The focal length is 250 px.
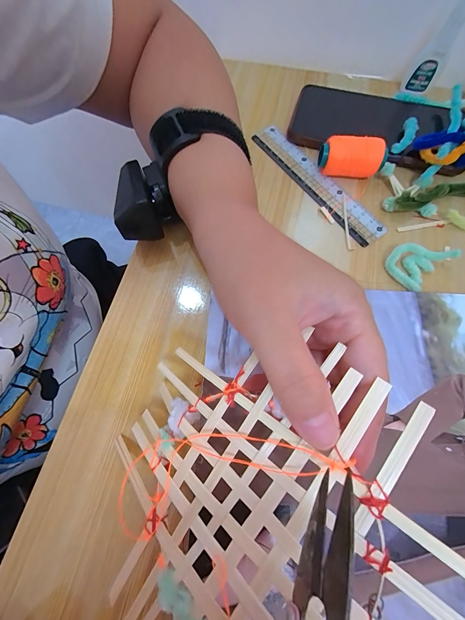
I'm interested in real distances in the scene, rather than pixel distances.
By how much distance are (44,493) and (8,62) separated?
0.880 ft

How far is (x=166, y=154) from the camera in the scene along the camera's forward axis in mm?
163

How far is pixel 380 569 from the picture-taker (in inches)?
3.23

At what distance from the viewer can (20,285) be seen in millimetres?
170

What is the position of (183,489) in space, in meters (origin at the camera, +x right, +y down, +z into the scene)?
(-0.024, 0.089, 0.122)

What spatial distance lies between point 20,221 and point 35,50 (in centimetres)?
10.6

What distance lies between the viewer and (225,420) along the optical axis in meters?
0.124

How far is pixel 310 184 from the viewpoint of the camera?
0.234m

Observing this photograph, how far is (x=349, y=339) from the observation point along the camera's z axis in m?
0.114

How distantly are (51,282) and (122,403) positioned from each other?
114mm

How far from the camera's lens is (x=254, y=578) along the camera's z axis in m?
0.098

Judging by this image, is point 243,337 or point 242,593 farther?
point 243,337

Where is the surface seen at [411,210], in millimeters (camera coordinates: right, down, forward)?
(157, -87, 217)

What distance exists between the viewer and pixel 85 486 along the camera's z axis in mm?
158

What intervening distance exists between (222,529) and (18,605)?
137 millimetres

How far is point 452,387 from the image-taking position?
0.167m

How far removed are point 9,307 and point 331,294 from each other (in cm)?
20.0

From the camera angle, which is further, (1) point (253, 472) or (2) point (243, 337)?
(2) point (243, 337)

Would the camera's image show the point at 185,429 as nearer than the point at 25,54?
Yes

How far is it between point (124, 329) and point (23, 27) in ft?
0.629

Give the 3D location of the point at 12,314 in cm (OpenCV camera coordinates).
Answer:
(-14.8, 0.3, 16.7)

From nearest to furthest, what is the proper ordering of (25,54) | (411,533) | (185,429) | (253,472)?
1. (411,533)
2. (253,472)
3. (185,429)
4. (25,54)

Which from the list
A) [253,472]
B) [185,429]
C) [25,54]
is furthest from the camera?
[25,54]
